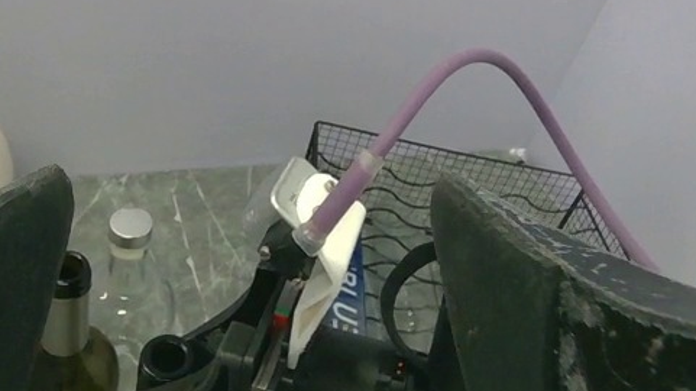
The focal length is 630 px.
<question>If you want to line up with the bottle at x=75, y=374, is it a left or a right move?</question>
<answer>left</answer>
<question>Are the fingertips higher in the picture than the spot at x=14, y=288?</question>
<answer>yes</answer>
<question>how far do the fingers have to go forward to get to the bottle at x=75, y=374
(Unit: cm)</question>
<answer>3.7</answer>
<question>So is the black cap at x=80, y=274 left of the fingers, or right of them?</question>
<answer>left</answer>
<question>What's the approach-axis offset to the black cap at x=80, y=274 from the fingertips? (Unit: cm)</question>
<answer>7.2</answer>
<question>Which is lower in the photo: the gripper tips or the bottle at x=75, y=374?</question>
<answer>the bottle at x=75, y=374</answer>
